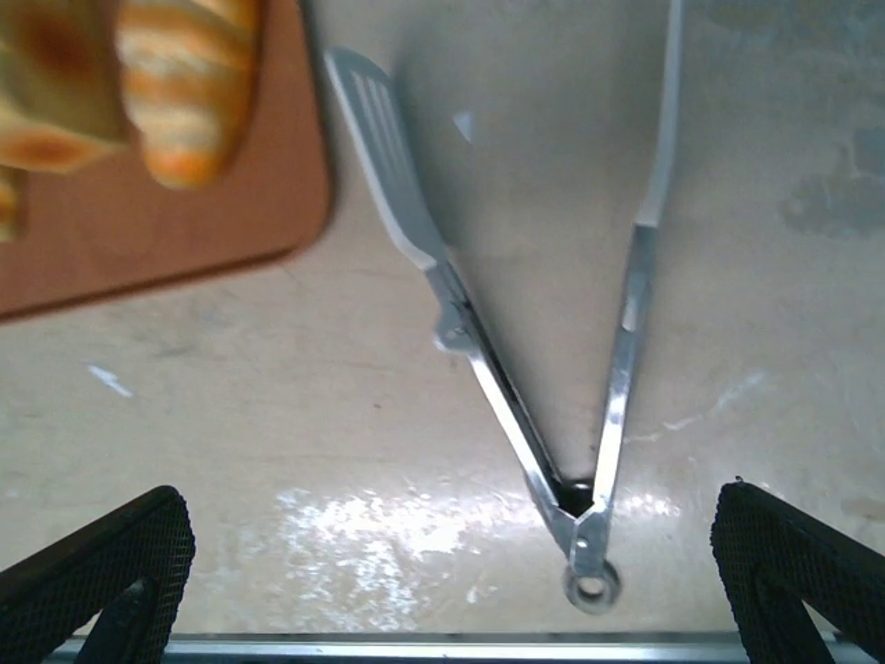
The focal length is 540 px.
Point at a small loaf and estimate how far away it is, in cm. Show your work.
Location: (188, 51)
Endpoints: (123, 94), (250, 94)
Apparent span = 250 − 123 = 127 px
Physical span ≈ 5.5 cm
Depth = focal length × physical span / apparent span = 540 × 5.5 / 127 = 23.4 cm
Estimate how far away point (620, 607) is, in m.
0.237
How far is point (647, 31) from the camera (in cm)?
21.5
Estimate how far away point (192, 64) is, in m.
0.234
